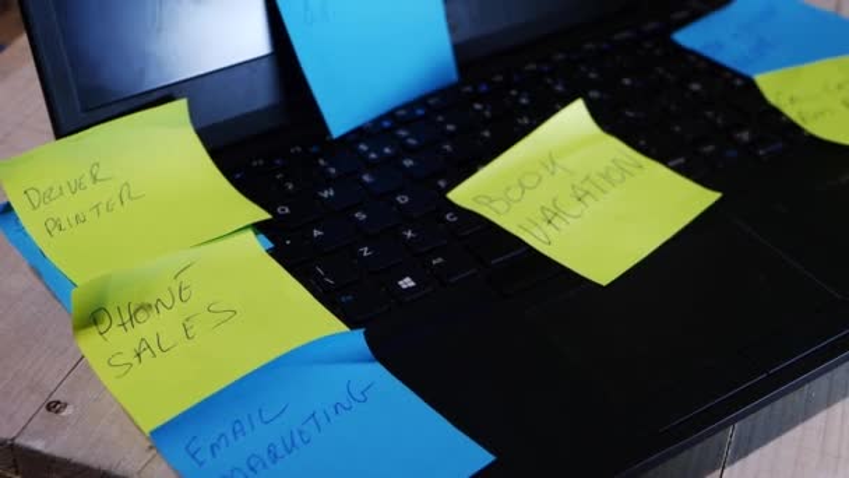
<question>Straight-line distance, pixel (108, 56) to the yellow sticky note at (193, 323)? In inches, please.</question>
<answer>3.9</answer>
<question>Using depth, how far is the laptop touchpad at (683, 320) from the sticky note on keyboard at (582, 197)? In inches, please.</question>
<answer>2.6</answer>
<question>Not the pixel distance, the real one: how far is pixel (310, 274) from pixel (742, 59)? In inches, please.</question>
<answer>8.4</answer>
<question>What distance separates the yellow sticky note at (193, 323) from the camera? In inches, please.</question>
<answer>15.1</answer>
